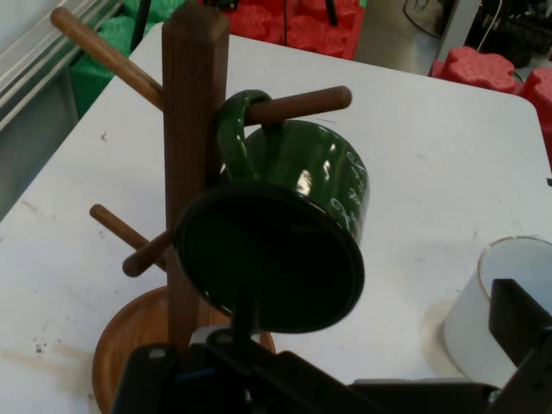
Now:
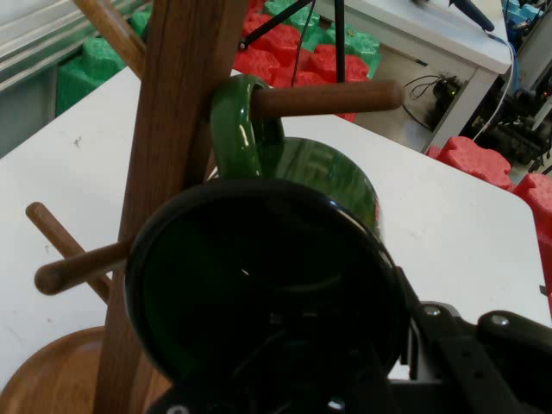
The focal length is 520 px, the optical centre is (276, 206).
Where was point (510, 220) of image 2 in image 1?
[513, 122]
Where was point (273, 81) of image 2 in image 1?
[268, 35]
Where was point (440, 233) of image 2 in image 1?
[445, 149]
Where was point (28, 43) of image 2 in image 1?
[39, 54]
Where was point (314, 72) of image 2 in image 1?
[305, 14]
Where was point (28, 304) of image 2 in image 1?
[97, 281]
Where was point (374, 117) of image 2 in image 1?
[378, 38]
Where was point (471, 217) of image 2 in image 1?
[474, 128]
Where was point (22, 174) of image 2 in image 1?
[66, 175]
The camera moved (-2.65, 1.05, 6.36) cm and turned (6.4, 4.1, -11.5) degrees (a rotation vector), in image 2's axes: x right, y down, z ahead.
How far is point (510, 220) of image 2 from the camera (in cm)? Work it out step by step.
In image 1: (513, 122)
Lens distortion: small
With the camera's turn undone = (513, 122) rotated by (-6.4, -4.1, 11.5) degrees = (474, 225)
Parallax in x = 474 - 510 = -36 px
Pixels from centre = 474 - 276 = 198 px
Depth = (focal length * move right - pixels from centre * move ahead) / parallax = (520 * (-2.65) - 198 * 6.36) / (-36) = (-1378 - 1259.28) / (-36) = -2637.28 / (-36) = 73.3 cm
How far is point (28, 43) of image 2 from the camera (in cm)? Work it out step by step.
In image 1: (39, 54)
Lens distortion: small
With the camera's turn undone = (39, 54) rotated by (-6.4, -4.1, 11.5) degrees = (31, 64)
Parallax in y = 64 - 43 = 21 px
Pixels from centre = 64 - 206 = -142 px
Depth = (focal length * move down - pixels from centre * move ahead) / parallax = (520 * 1.05 - (-142) * 6.36) / 21 = (546 - (-903.12)) / 21 = 1449.12 / 21 = 69.0 cm
